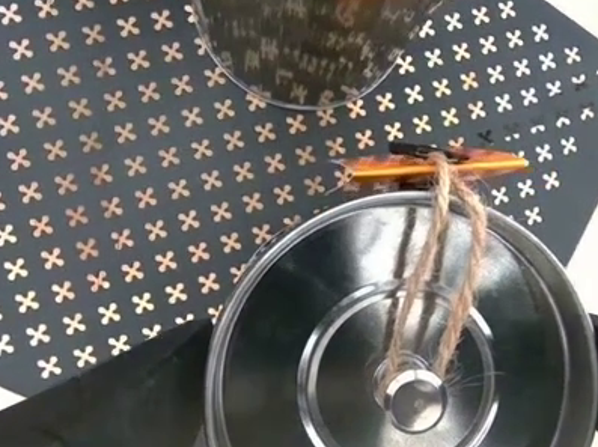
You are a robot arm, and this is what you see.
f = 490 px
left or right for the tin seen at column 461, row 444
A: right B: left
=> A
